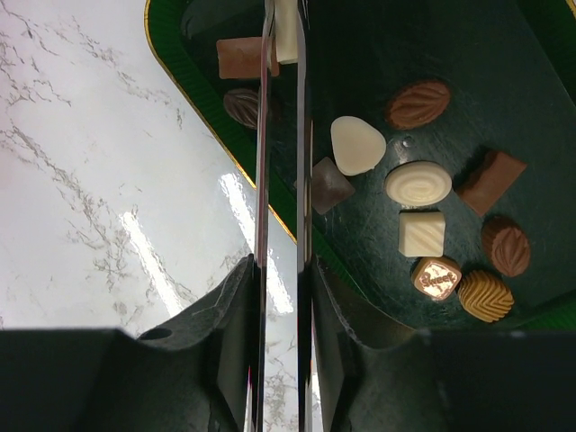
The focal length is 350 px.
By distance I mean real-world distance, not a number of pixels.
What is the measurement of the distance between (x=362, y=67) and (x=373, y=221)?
0.315 feet

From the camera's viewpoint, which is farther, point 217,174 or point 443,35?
point 217,174

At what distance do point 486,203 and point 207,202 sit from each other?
179mm

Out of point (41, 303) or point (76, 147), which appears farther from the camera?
point (41, 303)

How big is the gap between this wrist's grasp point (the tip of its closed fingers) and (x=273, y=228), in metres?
0.103

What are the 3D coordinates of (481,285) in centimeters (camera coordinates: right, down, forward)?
(12.0, 4.2, 21.5)

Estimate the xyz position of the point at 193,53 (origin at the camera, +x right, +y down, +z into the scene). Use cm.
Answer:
(-5.8, -10.3, 22.1)

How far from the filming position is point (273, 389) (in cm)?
29.7

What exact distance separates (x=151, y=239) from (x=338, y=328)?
0.750 feet

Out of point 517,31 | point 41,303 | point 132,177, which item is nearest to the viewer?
point 517,31

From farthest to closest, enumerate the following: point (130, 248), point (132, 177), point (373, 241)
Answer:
point (130, 248) → point (132, 177) → point (373, 241)

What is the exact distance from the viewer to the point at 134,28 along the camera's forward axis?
22.6 cm

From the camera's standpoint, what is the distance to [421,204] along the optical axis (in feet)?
0.696

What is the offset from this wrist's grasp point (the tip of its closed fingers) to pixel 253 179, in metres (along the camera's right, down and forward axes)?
(-0.019, -0.044, 0.070)

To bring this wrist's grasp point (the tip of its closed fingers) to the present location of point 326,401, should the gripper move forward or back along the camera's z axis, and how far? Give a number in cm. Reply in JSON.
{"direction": "back", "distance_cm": 5.8}

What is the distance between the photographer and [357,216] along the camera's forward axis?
0.234 meters

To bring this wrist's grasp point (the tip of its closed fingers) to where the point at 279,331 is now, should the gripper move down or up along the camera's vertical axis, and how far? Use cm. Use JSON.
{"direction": "down", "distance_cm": 7.0}

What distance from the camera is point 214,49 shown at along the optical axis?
21.8 cm

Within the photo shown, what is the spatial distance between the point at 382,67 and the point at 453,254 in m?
0.126

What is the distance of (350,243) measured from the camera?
0.789 ft

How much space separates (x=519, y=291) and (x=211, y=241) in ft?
0.702

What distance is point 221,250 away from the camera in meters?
0.265

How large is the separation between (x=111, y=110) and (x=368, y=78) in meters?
0.177

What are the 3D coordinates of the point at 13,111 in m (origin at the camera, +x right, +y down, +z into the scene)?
(-0.206, -0.080, 0.262)

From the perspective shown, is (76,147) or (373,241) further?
(76,147)

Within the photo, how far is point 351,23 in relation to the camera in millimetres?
199

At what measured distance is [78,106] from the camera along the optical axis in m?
0.250
